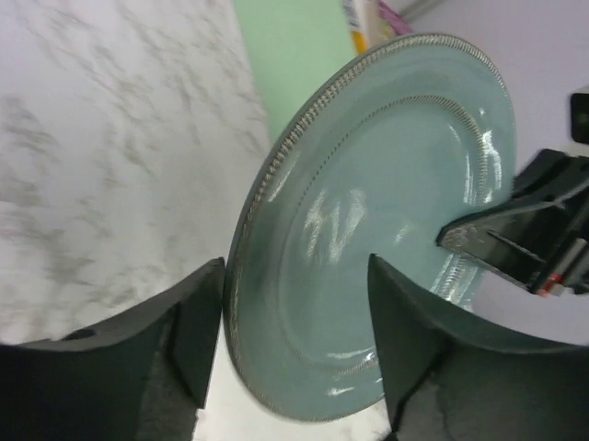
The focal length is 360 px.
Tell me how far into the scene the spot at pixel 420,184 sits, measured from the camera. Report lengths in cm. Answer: Roughly 20.7 centimeters.
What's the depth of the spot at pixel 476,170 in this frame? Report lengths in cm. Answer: Roughly 22.8 centimeters.
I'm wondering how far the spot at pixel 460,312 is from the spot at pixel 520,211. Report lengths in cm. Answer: Roughly 19.3 centimeters.
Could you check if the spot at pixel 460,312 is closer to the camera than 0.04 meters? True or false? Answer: False.
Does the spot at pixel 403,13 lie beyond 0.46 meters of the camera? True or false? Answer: True.
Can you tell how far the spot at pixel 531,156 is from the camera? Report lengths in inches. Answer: Roughly 26.3 inches.
